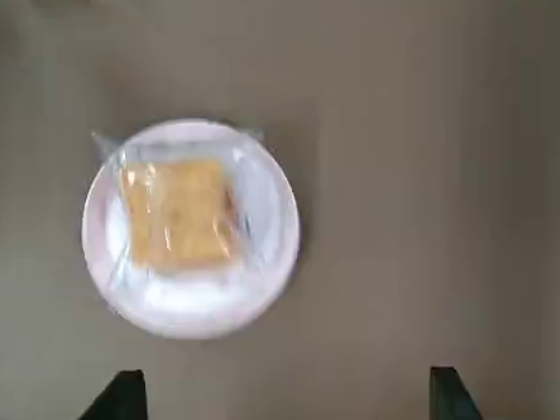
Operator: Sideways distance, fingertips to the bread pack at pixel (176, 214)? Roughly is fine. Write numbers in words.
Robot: left by nine centimetres
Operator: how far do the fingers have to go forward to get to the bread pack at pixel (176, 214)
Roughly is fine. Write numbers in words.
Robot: twenty centimetres
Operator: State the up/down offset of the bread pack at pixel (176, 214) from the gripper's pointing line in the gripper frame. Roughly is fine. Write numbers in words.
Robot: up by two centimetres
